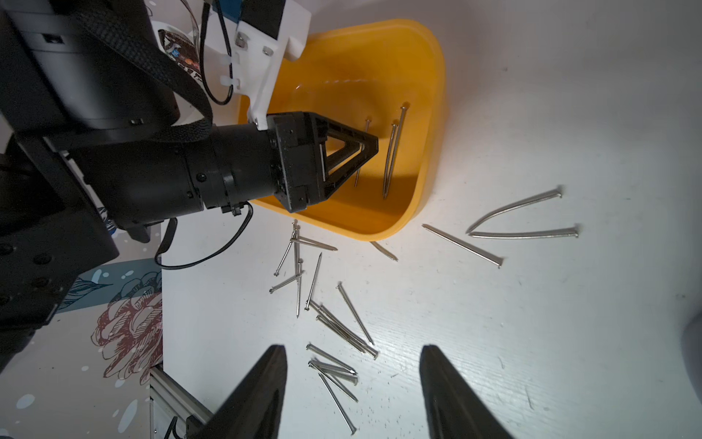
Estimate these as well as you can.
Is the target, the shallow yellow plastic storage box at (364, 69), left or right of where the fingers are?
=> Right
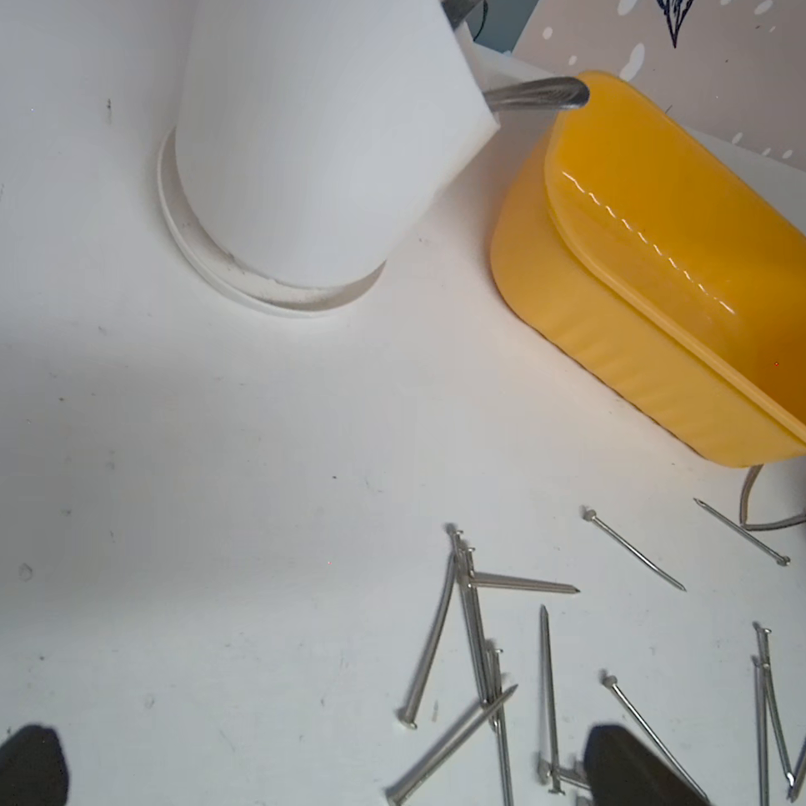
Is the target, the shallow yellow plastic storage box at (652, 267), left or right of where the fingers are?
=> Right
